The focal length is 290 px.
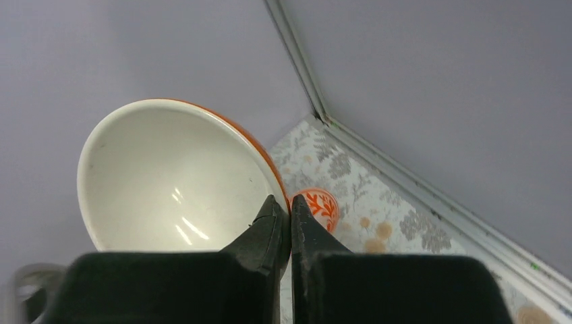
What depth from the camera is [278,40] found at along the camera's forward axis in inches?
23.81

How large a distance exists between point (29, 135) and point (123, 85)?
0.155 metres

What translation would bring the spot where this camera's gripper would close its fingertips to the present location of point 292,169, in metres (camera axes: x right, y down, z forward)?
(0.009, -0.008, 0.547)

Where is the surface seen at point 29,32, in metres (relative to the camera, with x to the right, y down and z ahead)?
(-0.346, -0.177, 0.385)

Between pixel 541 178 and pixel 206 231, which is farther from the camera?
pixel 541 178

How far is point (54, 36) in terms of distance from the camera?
40.1 centimetres

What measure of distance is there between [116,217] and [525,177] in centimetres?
44.0

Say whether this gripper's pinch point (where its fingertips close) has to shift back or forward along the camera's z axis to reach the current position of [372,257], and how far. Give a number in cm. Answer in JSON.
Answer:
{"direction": "back", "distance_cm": 11.6}

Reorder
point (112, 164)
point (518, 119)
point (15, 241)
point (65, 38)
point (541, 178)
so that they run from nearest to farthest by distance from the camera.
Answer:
point (112, 164), point (518, 119), point (541, 178), point (65, 38), point (15, 241)

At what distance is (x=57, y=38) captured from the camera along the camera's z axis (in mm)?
404

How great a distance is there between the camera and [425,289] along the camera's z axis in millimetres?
31

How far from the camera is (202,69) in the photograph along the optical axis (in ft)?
1.788

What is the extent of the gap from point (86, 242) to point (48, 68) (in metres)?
0.364

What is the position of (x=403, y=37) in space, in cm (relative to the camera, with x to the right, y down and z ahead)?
(14.0, -15.6, 35.3)

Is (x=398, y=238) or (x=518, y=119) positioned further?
(x=398, y=238)

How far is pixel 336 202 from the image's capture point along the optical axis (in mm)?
584

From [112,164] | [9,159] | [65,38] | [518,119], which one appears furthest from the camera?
[9,159]

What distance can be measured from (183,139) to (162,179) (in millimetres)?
32

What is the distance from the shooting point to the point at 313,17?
48.0 cm

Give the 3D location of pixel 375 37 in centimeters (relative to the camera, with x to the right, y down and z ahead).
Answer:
(11.8, -17.4, 39.5)

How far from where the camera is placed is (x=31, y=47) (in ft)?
1.291

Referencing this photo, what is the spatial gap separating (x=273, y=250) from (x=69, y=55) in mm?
498

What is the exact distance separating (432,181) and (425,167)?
0.035 metres

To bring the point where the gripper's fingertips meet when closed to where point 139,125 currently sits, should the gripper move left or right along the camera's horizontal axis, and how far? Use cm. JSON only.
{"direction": "left", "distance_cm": 7.2}

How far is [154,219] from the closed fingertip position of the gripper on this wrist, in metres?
0.084

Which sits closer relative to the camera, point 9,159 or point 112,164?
point 112,164

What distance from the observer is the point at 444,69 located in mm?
338
